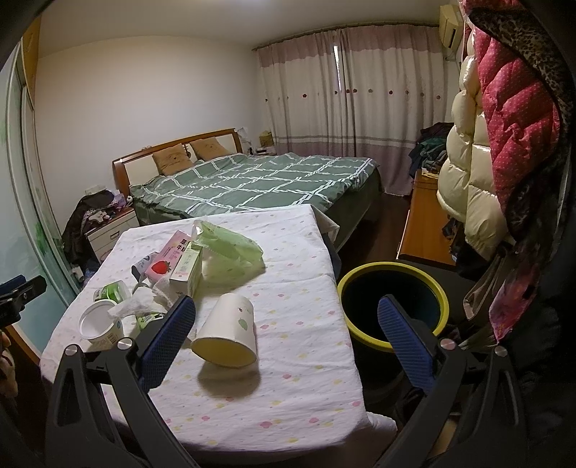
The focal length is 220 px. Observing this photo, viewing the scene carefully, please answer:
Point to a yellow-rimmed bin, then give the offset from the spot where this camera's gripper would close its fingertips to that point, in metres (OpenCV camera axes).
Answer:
(363, 300), offset (0.176, 0.112, 0.342)

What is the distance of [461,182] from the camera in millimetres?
362

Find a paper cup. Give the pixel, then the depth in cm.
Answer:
(227, 335), 21.6 cm

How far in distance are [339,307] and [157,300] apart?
0.893 ft

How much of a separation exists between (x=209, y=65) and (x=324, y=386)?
3.562 m

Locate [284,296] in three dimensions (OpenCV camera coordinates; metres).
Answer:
(-0.003, 0.097, 0.347)

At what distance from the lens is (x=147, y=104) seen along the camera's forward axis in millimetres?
1879

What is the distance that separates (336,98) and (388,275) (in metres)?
2.972

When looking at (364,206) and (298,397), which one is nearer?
(298,397)

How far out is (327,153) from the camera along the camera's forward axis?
3.022 m

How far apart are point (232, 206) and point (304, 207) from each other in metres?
0.769

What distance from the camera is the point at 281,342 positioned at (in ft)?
0.878

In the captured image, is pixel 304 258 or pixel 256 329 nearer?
pixel 256 329

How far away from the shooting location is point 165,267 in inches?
14.21

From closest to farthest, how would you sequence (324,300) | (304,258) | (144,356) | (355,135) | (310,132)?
(144,356) < (324,300) < (304,258) < (355,135) < (310,132)

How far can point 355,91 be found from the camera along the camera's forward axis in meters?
2.412

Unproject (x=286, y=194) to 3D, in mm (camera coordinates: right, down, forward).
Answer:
(1, -241, 1272)

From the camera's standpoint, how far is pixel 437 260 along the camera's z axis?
2.049ft

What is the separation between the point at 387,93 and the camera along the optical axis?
2.193m
